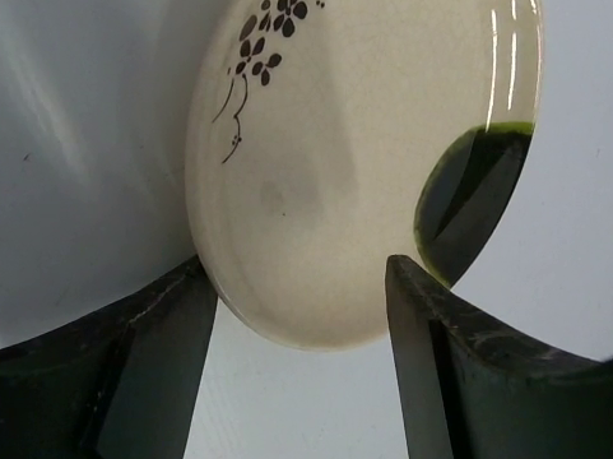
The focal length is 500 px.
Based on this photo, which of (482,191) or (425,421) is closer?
(425,421)

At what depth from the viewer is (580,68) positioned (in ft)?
0.799

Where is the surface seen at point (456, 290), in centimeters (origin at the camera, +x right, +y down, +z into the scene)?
(7.5, 3.0, 24.9)

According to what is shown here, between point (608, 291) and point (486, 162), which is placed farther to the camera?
point (608, 291)

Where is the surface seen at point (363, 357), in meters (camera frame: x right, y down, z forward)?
(0.025, 0.056, 0.221)

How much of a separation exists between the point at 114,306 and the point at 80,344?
0.020 m

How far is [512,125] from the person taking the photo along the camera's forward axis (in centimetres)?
20.1

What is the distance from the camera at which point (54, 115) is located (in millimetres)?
111

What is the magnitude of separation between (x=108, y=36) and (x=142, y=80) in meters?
0.012

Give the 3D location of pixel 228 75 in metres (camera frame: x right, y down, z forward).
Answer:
(-0.019, -0.038, 0.123)

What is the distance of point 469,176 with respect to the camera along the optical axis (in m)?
0.201

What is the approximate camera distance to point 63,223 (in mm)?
121

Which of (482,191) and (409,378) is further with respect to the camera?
(482,191)

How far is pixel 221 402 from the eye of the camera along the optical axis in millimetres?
178

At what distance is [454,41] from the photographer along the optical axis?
16.9cm

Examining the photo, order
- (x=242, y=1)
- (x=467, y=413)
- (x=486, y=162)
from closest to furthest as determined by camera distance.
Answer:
(x=467, y=413)
(x=242, y=1)
(x=486, y=162)

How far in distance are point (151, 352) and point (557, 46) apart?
0.727 feet

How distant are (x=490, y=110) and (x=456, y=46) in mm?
36

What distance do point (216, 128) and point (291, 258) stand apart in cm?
5.1

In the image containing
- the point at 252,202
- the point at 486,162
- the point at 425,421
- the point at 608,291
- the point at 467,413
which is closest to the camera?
the point at 467,413

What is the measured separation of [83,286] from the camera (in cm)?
13.1

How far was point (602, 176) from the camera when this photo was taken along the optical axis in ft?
1.012

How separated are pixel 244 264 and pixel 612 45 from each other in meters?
0.236
